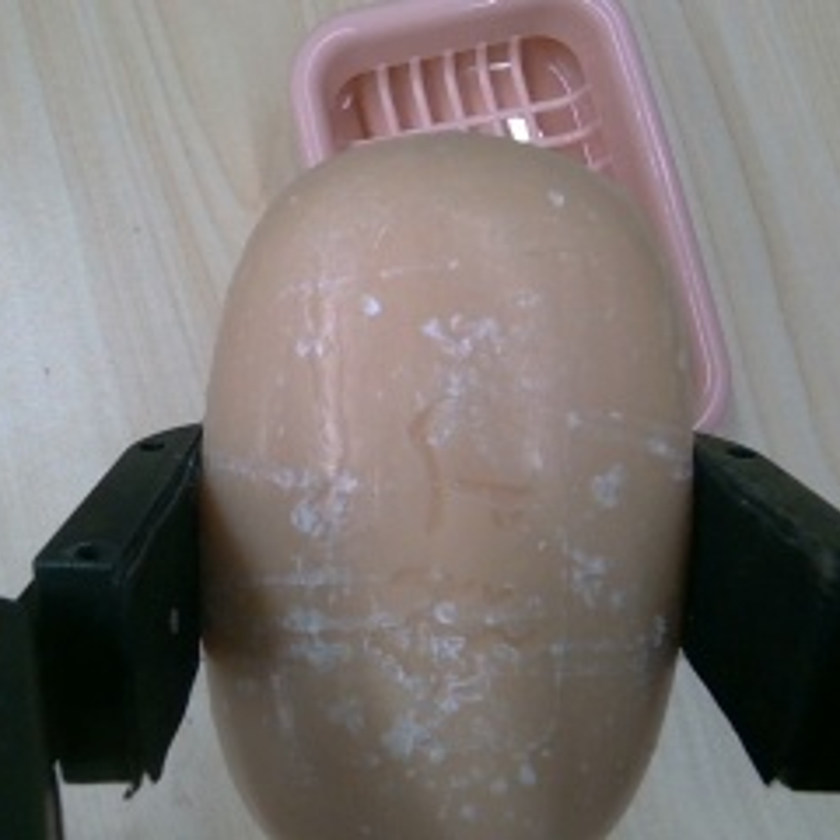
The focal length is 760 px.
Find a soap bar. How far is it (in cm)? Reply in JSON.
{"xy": [446, 484], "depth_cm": 7.2}
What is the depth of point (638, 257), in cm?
8.1
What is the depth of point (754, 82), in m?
0.214
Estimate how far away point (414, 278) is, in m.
0.073
